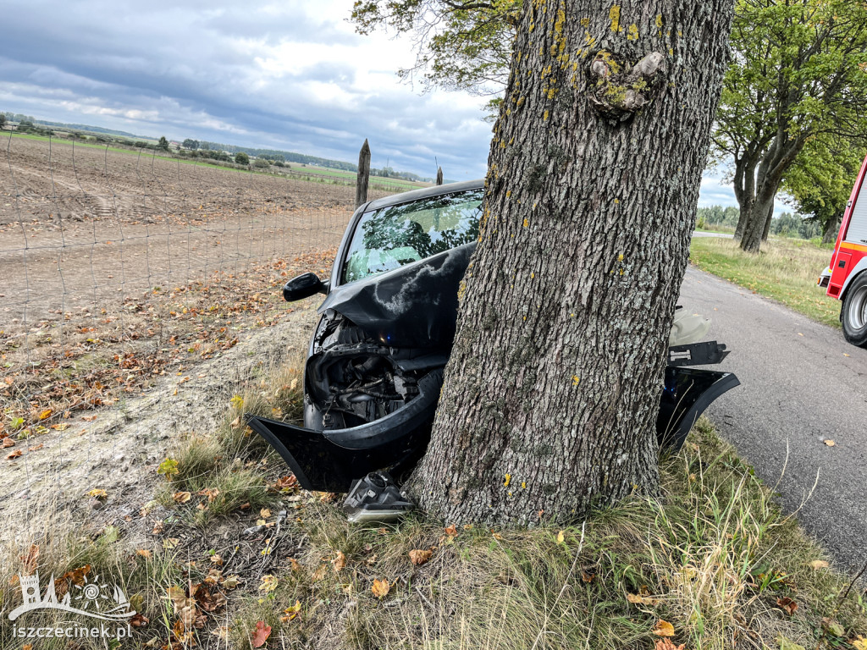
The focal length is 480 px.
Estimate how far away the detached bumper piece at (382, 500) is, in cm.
248.0
